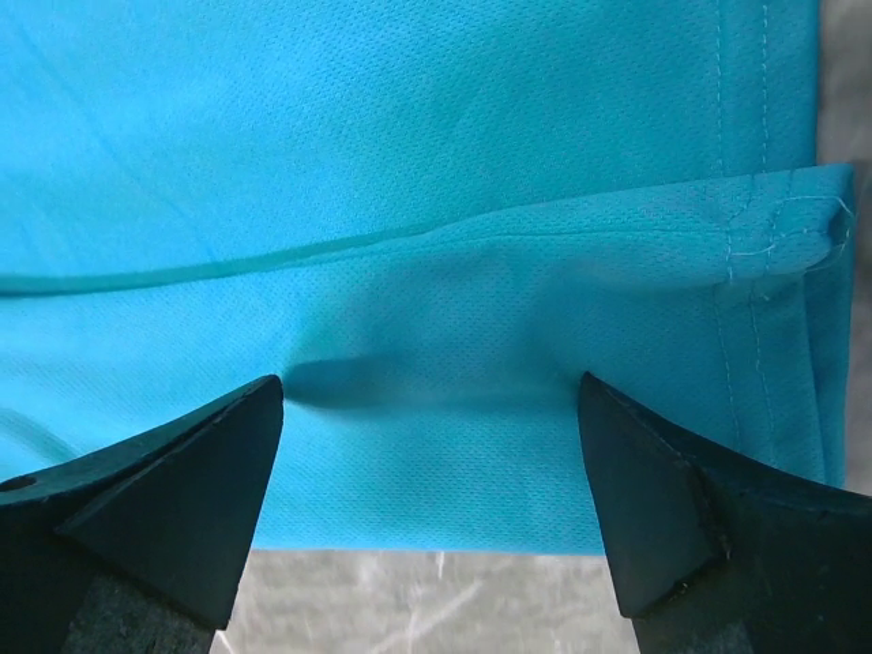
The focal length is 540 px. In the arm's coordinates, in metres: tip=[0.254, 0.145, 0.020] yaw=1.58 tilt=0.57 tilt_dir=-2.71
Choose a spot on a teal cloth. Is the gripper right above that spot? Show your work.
Teal cloth: at (431, 210)
Spot straight below the gripper: (428, 390)
Error right in the picture ≈ -0.001 m
Error up in the picture ≈ 0.048 m
Picture right, in the arm's axes = (cos(yaw), sin(yaw)) = (cos(1.58), sin(1.58)) = (-0.009, 1.000)
Picture up, in the arm's axes = (-sin(yaw), cos(yaw)) = (-1.000, -0.009)
Move = error right · picture right + error up · picture up = -0.001 · (-0.009, 1.000) + 0.048 · (-1.000, -0.009) = (-0.048, -0.001) m
New position = tip + move = (0.254, 0.145) + (-0.048, -0.001) = (0.206, 0.144) m
Length of the move = √((-0.048)² + (-0.001)²) = 0.048 m
Lined up (within 0.02 m)? 0.048 ≥ 0.02, so no
